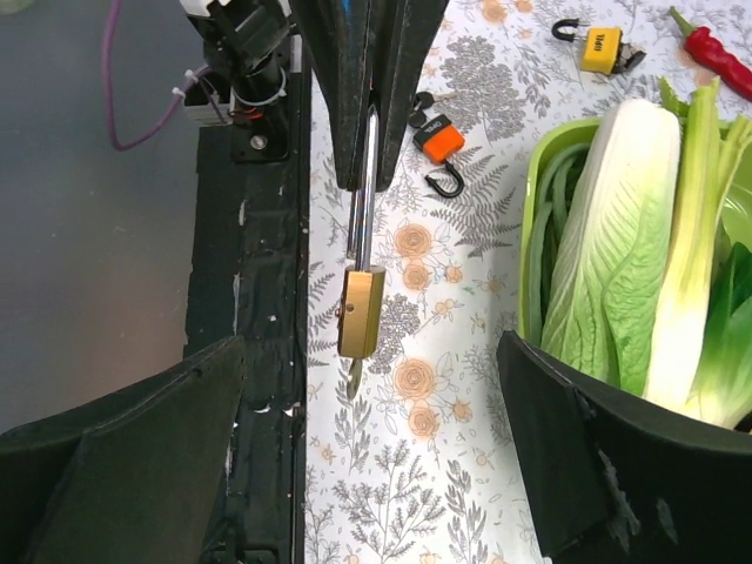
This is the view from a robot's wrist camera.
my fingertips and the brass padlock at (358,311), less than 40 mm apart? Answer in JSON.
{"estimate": true}
